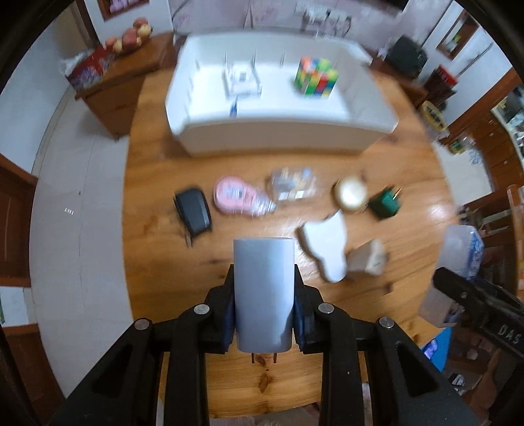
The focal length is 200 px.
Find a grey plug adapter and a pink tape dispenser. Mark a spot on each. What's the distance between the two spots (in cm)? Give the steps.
Grey plug adapter: pixel (194, 210), depth ≈ 22.1 cm
Pink tape dispenser: pixel (236, 197), depth ≈ 23.6 cm
Gap in the image plane ≈ 4.9 cm
Depth gap = 23.6 − 22.1 = 1.5 cm
Distance = √(gap in the image plane² + depth gap²) = √(4.9² + 1.5²) = 5.1 cm
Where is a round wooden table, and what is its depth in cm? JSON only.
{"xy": [157, 197], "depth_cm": 24.3}
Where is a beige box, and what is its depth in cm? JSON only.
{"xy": [368, 257], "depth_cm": 19.9}
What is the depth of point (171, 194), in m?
0.245
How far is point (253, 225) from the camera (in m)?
0.247
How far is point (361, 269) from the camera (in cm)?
20.4
